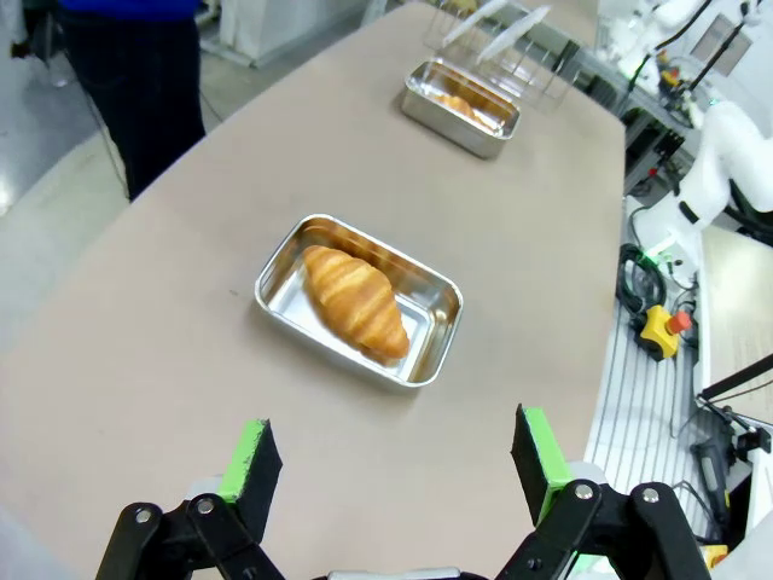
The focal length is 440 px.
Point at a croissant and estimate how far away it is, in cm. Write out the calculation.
Position in the image: (353, 295)
Edges: (337, 250), (373, 352)
Size in pixels = √((373 − 337)² + (352 − 250)²) = 108 px
True size ≈ 10.9 cm
Distance from the camera = focal length × true size ÷ size in pixels = 440 × 10.9 ÷ 108 = 44.4 cm
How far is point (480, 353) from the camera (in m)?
0.477
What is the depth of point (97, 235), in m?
1.302
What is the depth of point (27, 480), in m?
0.274
